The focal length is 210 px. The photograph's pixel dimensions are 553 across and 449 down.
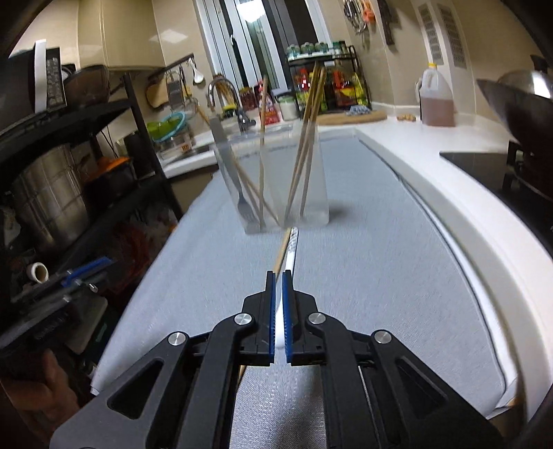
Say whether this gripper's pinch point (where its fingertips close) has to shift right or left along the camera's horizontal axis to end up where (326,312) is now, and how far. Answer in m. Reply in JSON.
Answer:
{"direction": "right", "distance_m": 0.049}

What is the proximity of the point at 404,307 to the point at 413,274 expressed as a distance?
4.7cm

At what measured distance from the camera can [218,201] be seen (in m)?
0.49

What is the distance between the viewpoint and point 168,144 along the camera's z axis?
1118 mm

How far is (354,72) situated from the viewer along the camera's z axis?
0.90 metres

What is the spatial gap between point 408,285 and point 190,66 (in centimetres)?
152.9

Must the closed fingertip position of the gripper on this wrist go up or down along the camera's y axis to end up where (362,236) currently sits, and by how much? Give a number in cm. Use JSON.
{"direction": "up", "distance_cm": 2.2}

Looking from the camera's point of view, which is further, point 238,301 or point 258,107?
point 258,107

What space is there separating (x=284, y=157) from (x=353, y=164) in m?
0.28

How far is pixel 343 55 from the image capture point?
0.84 meters

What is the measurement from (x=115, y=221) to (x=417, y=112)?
4.070 feet

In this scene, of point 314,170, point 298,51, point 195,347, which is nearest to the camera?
point 195,347

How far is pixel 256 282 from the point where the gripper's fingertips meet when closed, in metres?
0.13

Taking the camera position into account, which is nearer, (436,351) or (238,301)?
(436,351)

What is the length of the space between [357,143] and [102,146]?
3.810 feet

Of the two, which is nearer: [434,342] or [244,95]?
[434,342]

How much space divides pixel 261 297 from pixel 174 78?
154.1 centimetres

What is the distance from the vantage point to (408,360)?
0.05 metres

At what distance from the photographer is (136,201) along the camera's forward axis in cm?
68.3

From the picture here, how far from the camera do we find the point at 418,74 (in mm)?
558

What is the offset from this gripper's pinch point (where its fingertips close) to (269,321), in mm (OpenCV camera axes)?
(-4, 3, -48)

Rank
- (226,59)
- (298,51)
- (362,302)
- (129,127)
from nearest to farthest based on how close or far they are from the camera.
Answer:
1. (362,302)
2. (298,51)
3. (129,127)
4. (226,59)

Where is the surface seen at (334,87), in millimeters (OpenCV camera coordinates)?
(313, -748, 938)

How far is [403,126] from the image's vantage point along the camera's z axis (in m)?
0.58

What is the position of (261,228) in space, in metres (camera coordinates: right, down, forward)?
(-0.024, 0.003, 0.337)

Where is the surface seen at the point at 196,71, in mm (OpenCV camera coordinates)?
(-510, -984, 1011)

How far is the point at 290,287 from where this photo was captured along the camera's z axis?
0.10m
